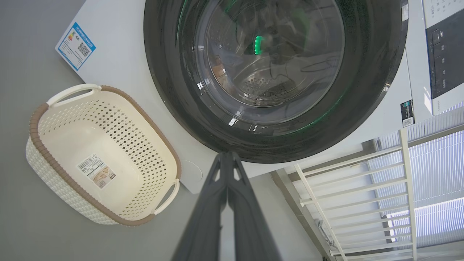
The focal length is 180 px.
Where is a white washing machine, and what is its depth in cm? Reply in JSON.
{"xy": [274, 80], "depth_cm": 38.2}
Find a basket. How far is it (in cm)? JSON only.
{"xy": [102, 157], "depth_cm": 43.6}
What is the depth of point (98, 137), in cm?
44.6
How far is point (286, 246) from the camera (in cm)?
119.1
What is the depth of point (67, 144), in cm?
38.3
